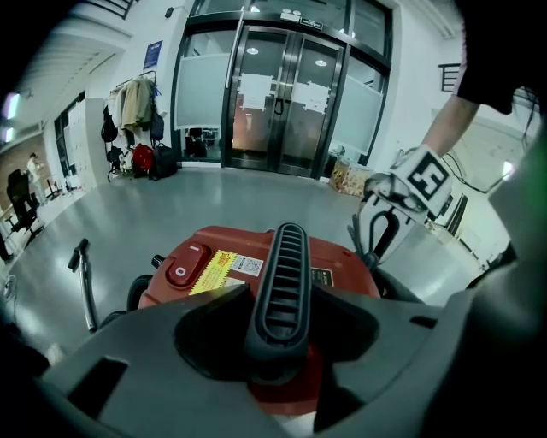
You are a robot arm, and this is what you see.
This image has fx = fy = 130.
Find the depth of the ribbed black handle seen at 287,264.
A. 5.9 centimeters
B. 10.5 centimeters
B. 10.5 centimeters
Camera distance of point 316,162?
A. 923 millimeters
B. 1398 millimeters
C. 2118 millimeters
C. 2118 millimeters
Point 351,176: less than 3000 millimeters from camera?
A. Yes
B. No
A. Yes
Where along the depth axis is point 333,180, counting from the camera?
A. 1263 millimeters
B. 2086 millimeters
B. 2086 millimeters
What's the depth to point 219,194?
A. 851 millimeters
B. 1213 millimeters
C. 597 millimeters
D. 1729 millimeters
B. 1213 millimeters
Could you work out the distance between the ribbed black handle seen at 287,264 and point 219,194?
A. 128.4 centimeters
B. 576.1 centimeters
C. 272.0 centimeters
A. 128.4 centimeters
